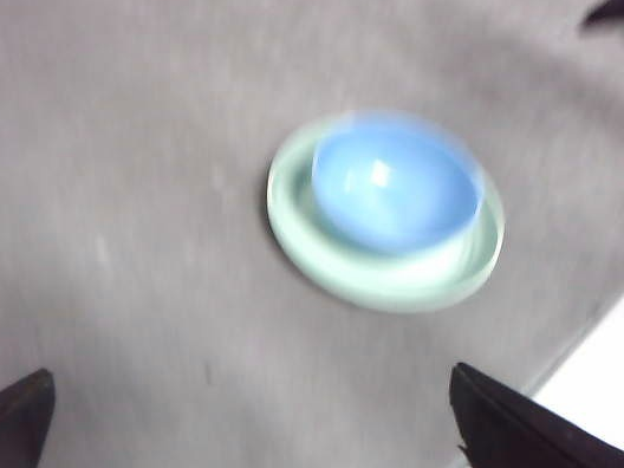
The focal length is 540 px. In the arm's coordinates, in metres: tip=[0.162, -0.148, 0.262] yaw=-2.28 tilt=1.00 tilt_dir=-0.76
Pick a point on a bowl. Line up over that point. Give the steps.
Bowl: pixel (396, 186)
Spot straight below the gripper: below the picture
Error right in the picture ~ 0.143 m
Error up in the picture ~ 0.281 m
Picture right, in the arm's axes = (cos(yaw), sin(yaw)) = (cos(-2.28), sin(-2.28)) = (-0.651, -0.759)
Picture up, in the arm's axes = (-sin(yaw), cos(yaw)) = (0.759, -0.651)
Move = error right * picture right + error up * picture up = 0.143 * (-0.651, -0.759) + 0.281 * (0.759, -0.651) = (0.120, -0.291) m
Goal = tip + move = (0.162, -0.148) + (0.120, -0.291) = (0.282, -0.439) m
Length of the move = sqrt(0.120**2 + (-0.291)**2) = 0.315 m
Lined up before moving (within 0.02 m)? 0.315 >= 0.02, so no
